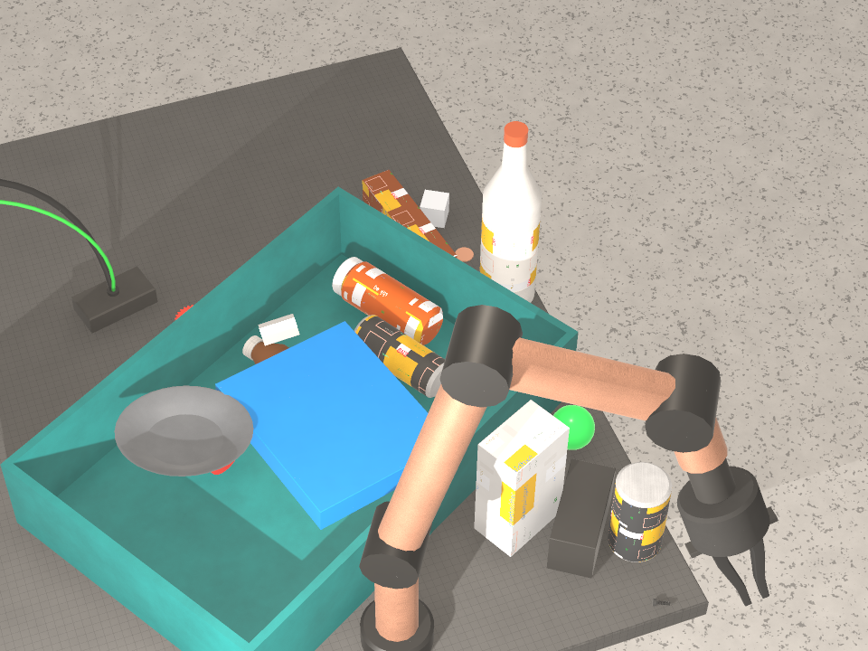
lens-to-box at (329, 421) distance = 2.22 m.
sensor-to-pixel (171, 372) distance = 2.32 m.
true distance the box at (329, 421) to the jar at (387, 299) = 0.24 m.
